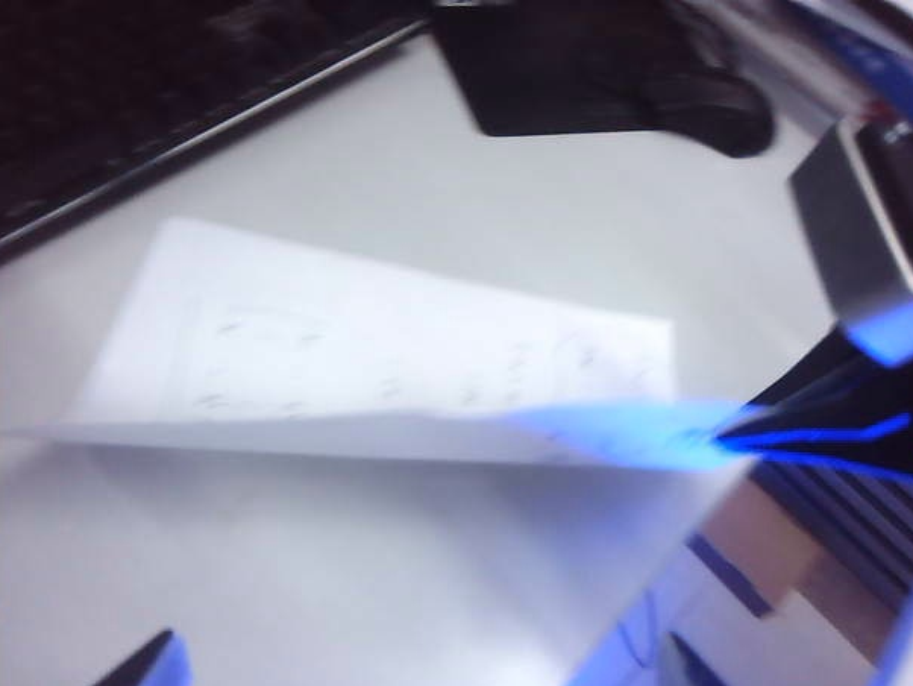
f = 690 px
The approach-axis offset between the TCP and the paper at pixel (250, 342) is 24.3 centimetres.
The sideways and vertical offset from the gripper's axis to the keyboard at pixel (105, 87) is 19.2 centimetres left and 3.2 centimetres up.
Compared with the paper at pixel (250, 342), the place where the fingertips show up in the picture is lower.
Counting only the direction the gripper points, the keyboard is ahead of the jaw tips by 32.0 centimetres.
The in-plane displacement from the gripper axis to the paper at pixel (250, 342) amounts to 11.1 centimetres left and 7.8 centimetres down.
